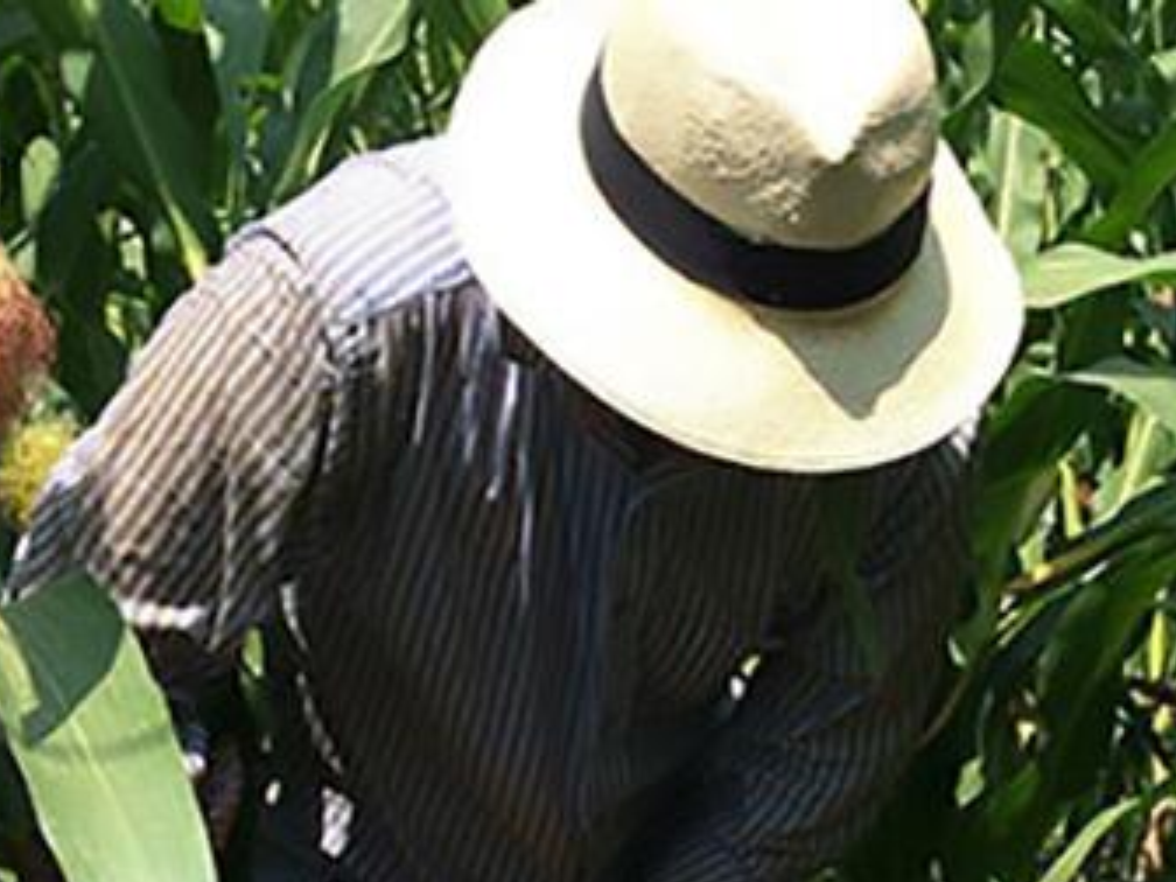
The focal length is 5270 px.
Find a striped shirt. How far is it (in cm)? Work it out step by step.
Location: (498, 617)
Edges: (141, 358), (834, 855)
Size in the image = sqrt((834 - 141)^2 + (855 - 358)^2) = 853 px
Actual size: about 64.2 cm
Depth = focal length * actual size / size in the image = 5270 * 64.2 / 853 = 396.6 cm
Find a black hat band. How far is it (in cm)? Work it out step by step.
Location: (729, 246)
Edges: (586, 162), (883, 288)
Size in the image = sqrt((883 - 586)^2 + (288 - 162)^2) = 323 px
Actual size: about 22.4 cm
Depth = focal length * actual size / size in the image = 5270 * 22.4 / 323 = 365.5 cm
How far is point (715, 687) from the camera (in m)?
4.134
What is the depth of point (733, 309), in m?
3.654
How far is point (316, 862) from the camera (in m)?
4.119
